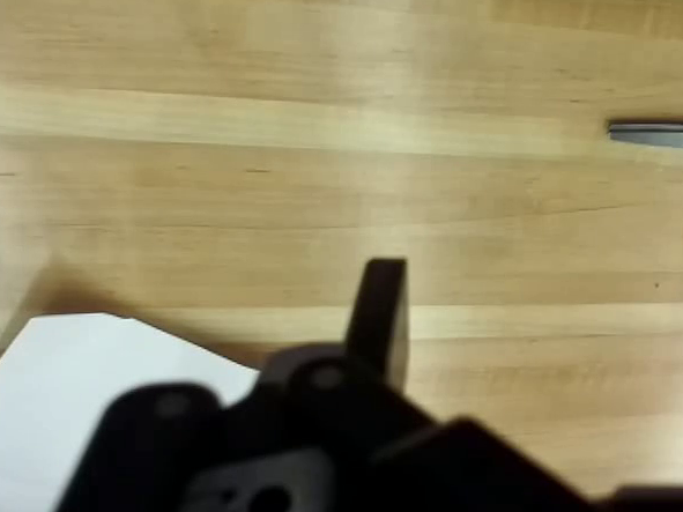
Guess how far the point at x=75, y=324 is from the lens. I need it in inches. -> 19.1
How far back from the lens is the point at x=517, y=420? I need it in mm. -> 598
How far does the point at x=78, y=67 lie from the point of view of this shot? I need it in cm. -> 41.2
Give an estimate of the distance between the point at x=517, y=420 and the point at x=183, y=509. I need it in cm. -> 52.8
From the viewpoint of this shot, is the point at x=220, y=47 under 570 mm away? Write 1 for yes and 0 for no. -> 1
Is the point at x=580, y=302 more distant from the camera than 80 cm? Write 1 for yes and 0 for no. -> 0
